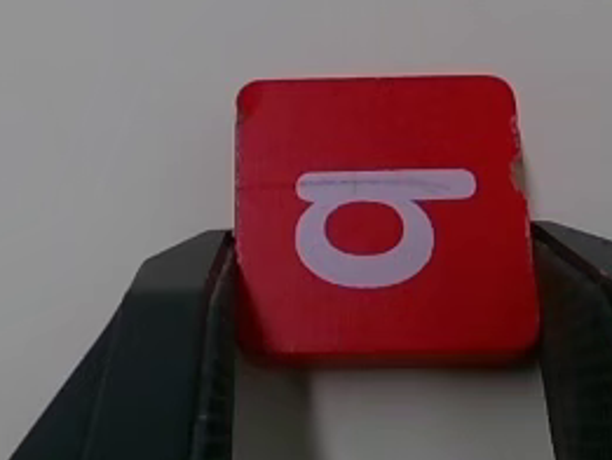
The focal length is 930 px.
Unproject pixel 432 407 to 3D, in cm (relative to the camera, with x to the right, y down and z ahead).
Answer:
(1.4, 2.0, 10.7)

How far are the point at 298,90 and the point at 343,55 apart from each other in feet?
0.07

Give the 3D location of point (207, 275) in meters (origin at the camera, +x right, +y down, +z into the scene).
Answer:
(-0.009, 0.004, 0.082)

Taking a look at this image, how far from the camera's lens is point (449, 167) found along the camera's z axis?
10.0 centimetres

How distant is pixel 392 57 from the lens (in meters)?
0.12

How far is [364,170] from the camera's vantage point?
10.0 centimetres

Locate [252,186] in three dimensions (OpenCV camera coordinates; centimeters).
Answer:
(-0.6, -0.5, 9.9)

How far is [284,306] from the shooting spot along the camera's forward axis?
0.10 m

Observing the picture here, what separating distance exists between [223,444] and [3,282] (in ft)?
0.15

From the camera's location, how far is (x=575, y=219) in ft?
0.38

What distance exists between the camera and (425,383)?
10.8 cm

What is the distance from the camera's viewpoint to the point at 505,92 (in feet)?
0.34

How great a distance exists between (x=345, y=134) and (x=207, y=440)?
0.141 feet

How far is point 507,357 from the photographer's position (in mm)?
95

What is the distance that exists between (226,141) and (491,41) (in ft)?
0.12

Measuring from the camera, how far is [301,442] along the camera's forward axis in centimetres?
10.5
